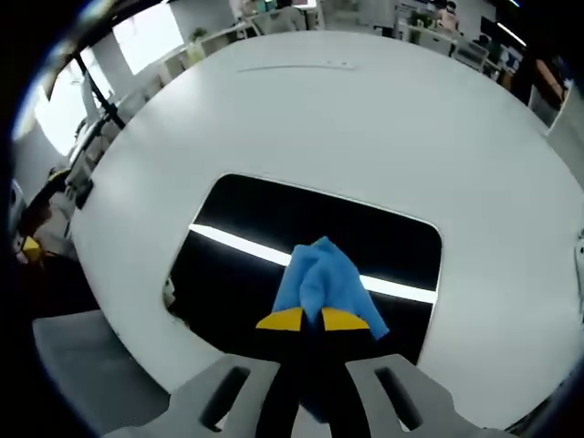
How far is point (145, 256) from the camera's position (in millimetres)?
170

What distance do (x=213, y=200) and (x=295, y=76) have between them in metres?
0.30

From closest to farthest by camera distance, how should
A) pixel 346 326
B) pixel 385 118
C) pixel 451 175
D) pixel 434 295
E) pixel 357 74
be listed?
pixel 346 326 < pixel 434 295 < pixel 451 175 < pixel 385 118 < pixel 357 74

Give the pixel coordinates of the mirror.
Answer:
(274, 219)

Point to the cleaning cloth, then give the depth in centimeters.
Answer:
(319, 278), 11.7 centimeters

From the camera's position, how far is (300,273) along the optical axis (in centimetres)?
12.5

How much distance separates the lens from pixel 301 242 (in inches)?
6.07

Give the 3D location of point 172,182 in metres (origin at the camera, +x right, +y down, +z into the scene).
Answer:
(-0.172, -0.054, 0.211)

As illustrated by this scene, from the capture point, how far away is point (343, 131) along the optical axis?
20.8 centimetres

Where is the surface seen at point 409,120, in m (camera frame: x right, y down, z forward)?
(0.149, -0.143, 0.211)

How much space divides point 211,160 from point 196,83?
0.42 m

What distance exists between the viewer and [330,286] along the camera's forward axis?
0.379 feet

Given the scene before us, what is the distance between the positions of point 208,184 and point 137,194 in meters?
0.15

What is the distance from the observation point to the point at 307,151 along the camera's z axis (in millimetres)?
199

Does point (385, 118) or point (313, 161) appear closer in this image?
point (313, 161)

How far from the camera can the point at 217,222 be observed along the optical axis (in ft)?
0.56

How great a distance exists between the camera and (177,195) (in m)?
0.20

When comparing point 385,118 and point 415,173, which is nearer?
point 415,173

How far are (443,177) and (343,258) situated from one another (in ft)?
0.51
